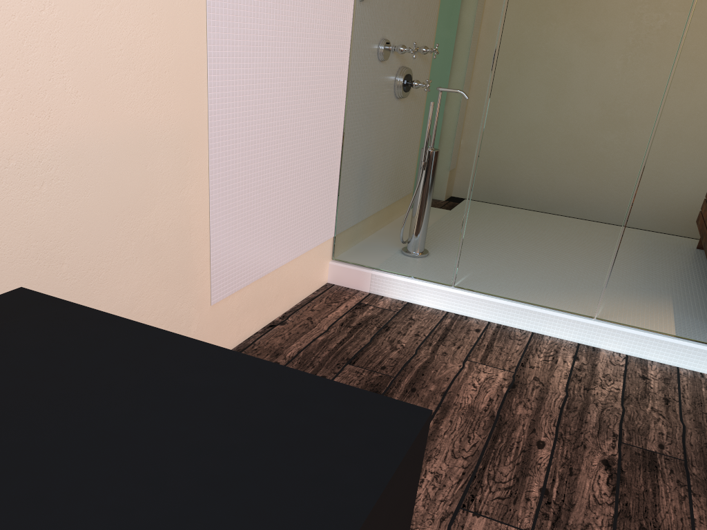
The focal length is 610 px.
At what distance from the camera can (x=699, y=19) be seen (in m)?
2.26

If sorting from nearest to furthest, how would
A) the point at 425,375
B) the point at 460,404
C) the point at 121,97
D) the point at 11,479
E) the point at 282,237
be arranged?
1. the point at 11,479
2. the point at 121,97
3. the point at 460,404
4. the point at 425,375
5. the point at 282,237

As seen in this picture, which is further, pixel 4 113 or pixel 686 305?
pixel 686 305

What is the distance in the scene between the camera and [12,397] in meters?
0.82

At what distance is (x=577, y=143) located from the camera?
101 inches

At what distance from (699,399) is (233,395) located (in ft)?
7.49

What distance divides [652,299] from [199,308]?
1.92m

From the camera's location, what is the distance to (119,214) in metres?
1.76

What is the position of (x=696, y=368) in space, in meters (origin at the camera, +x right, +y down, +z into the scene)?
(1.52, 0.35, 2.70)

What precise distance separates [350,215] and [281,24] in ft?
3.55

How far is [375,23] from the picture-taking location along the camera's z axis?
9.02 feet

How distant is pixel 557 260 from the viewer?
9.14ft

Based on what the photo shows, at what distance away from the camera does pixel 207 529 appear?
64 cm

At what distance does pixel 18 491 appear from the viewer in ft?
2.18

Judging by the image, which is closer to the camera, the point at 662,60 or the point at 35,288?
the point at 35,288

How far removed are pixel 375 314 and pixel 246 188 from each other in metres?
0.98

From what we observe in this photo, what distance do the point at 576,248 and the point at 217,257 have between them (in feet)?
5.15

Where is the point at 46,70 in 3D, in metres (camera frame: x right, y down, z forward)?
(-0.72, -0.51, 1.43)

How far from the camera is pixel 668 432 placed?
226 centimetres

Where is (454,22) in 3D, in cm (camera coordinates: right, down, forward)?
(43, -114, 261)

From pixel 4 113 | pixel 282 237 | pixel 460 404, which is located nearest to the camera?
pixel 4 113

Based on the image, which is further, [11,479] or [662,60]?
[662,60]

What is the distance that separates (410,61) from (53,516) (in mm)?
2519
